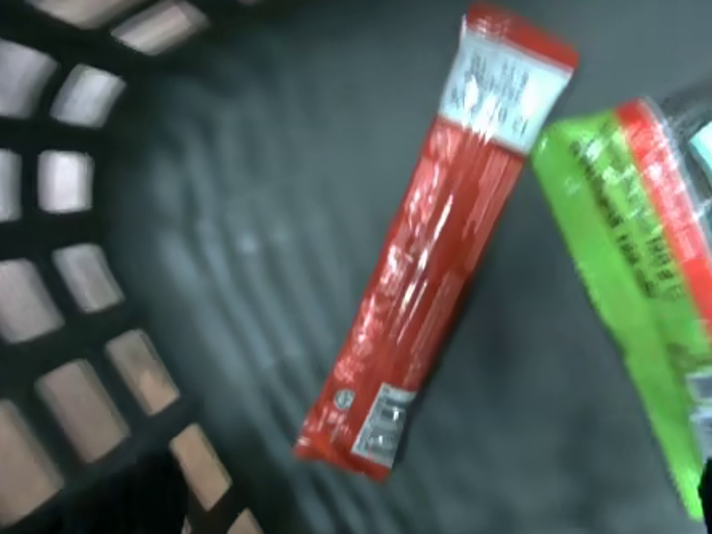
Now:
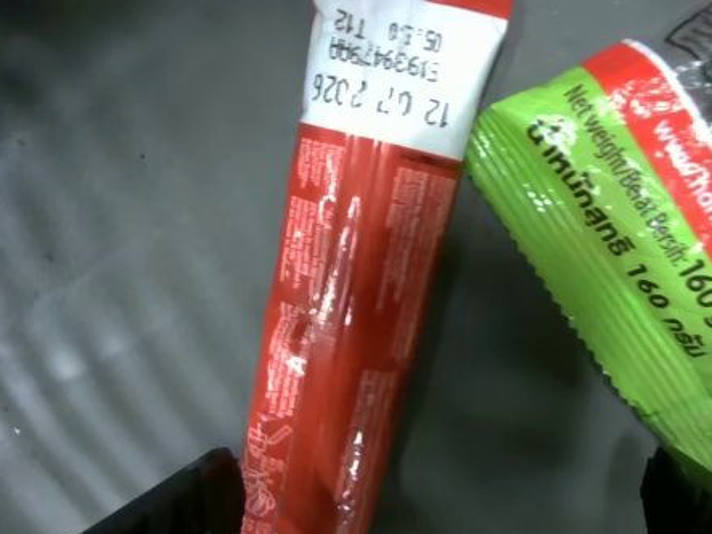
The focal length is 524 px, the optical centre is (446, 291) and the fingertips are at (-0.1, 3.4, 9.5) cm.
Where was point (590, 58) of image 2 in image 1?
[617, 105]
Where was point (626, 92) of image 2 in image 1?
[632, 130]
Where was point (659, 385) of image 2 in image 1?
[625, 314]
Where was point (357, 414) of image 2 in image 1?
[437, 299]
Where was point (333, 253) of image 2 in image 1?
[441, 197]
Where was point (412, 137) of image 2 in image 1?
[503, 136]
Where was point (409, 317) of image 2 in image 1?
[478, 245]
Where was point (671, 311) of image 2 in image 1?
[638, 265]
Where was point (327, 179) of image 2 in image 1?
[447, 151]
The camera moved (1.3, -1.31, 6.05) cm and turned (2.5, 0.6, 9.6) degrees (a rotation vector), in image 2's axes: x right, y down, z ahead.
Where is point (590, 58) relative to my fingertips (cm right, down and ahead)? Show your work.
Same point in image 1: (617, 105)
Lens distortion: small
Corrected for the turn = (617, 105) rotated by (-2.5, -0.6, -9.6) degrees = (578, 106)
Disparity in y = 106 − 58 = 48 px
Pixels from centre = 106 − 291 = -185 px
Depth = (focal length × move down − pixels from centre × move ahead) / disparity = (524 × (-1.31) − (-185) × 6.05) / 48 = (-686.44 − (-1119.25)) / 48 = 432.81 / 48 = 9.0 cm
Right of the camera = (x − centre x) × depth / focal length = (590 − 446) × 9.0 / 524 = 2.5 cm
Down from the camera = (y − centre y) × depth / focal length = (58 − 291) × 9.0 / 524 = -4.0 cm
Offset = (right, down, depth) − fingertips = (2.5, -4.0, 9.0) − (-0.1, 3.4, 9.5) = (2.6, -7.4, -0.5) cm
Would closing now pinch that exact spot? no
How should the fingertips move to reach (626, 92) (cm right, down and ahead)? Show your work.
Same point in image 1: (632, 130)
Lens distortion: small
Corrected for the turn = (632, 130) rotated by (-2.5, -0.6, -9.6) degrees = (596, 127)
Disparity in y = 127 − 92 = 35 px
Pixels from centre = 127 − 291 = -164 px
Depth = (focal length × move down − pixels from centre × move ahead) / disparity = (524 × (-1.31) − (-164) × 6.05) / 35 = (-686.44 − (-992.2)) / 35 = 305.76 / 35 = 8.7 cm
Right of the camera = (x − centre x) × depth / focal length = (626 − 446) × 8.7 / 524 = 3.0 cm
Down from the camera = (y − centre y) × depth / focal length = (92 − 291) × 8.7 / 524 = -3.3 cm
Offset = (right, down, depth) − fingertips = (3.0, -3.3, 8.7) − (-0.1, 3.4, 9.5) = (3.1, -6.7, -0.8) cm
Would closing now pinch that exact spot? no
